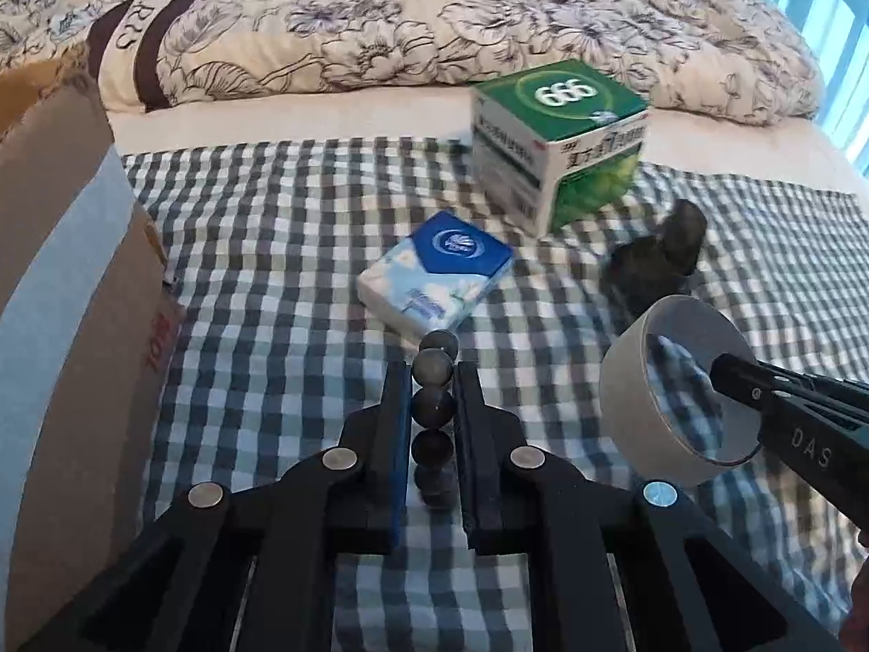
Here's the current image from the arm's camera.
**Measured lengthwise in real life, which is shorter, the blue tissue pack or the green medicine box near (557,141)?**
The blue tissue pack

**The tape roll is the target. Which way does the checked cloth near (276,233) have to move in the image to reach it, right or left?**
Right

**The spot occupied by the blue tissue pack near (437,275) is where the green medicine box near (557,141) needs to end up; what move in the camera's left/right, up/down and forward/back directions gets it there?**
Left by 6.1 centimetres, down by 6.8 centimetres, forward by 0.9 centimetres

